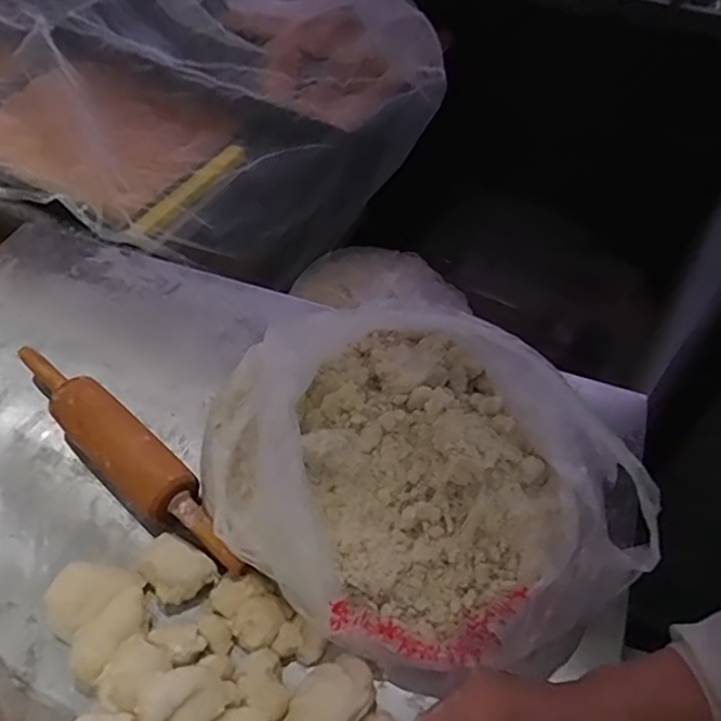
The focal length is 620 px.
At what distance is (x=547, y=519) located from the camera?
495mm

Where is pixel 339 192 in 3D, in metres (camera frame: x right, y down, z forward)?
(-0.035, -0.282, 1.038)

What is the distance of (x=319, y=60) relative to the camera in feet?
3.52

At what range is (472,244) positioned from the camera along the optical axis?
3.851ft

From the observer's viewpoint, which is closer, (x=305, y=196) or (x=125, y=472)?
(x=125, y=472)

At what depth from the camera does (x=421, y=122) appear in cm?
97.8

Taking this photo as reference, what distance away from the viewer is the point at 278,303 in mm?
704

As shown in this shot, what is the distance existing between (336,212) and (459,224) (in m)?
0.24

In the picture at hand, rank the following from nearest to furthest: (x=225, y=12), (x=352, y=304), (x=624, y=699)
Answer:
1. (x=624, y=699)
2. (x=352, y=304)
3. (x=225, y=12)

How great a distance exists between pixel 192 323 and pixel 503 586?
1.446 feet

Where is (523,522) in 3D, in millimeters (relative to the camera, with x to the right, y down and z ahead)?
(132, 131, 500)

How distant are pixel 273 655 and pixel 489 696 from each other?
163mm

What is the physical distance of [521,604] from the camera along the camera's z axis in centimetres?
46.0

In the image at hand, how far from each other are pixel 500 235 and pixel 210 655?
908 millimetres

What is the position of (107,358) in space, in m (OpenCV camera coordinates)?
(-0.280, -0.002, 0.685)

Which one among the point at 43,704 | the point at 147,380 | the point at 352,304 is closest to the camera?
the point at 43,704

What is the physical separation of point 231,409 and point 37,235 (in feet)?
1.40

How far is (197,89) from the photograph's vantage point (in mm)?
992

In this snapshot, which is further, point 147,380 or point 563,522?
point 147,380

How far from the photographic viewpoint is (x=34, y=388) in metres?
0.65

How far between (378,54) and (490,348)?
68.7 cm

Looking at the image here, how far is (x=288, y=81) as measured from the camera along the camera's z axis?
100.1 centimetres

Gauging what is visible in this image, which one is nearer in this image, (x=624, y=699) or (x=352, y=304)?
(x=624, y=699)
